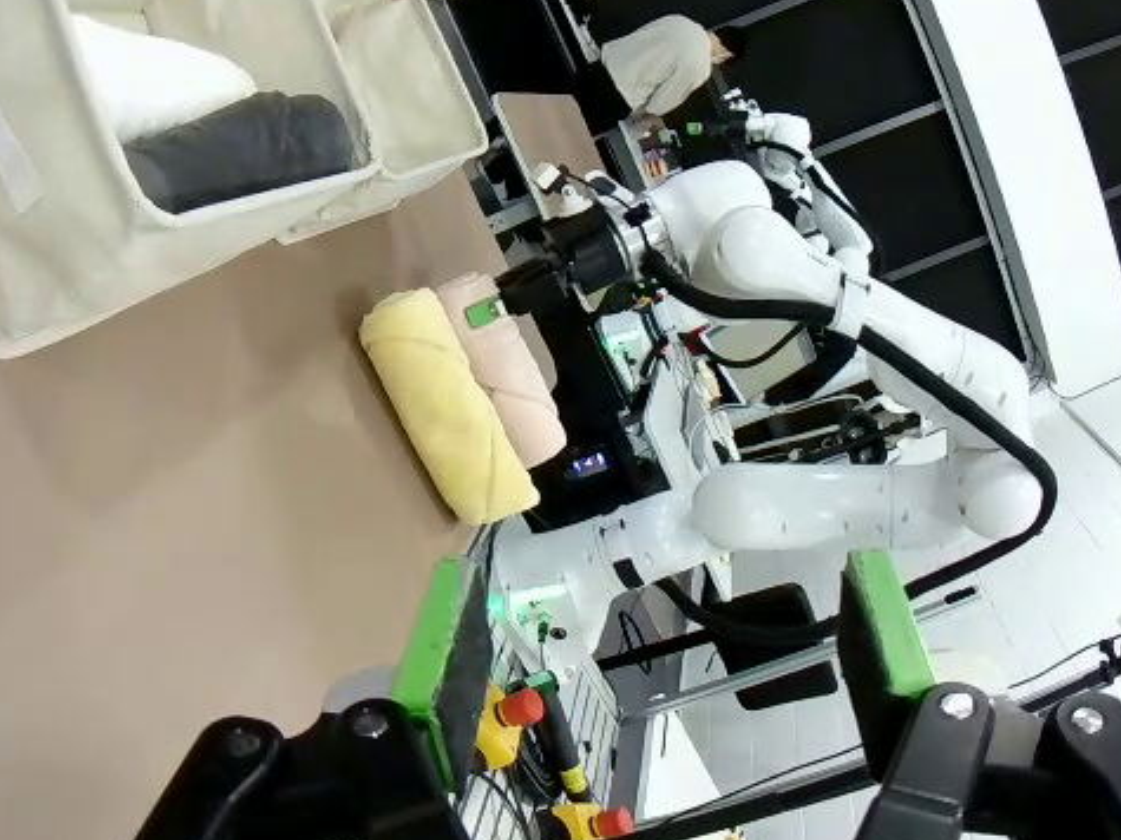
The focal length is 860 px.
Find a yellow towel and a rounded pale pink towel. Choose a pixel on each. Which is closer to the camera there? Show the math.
Yellow towel: at (449, 416), depth ~ 71.3 cm
Rounded pale pink towel: at (506, 369), depth ~ 87.5 cm
Depths: 71.3 < 87.5
Answer: yellow towel
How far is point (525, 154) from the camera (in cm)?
190.3
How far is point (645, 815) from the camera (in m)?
1.110
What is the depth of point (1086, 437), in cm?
389.4
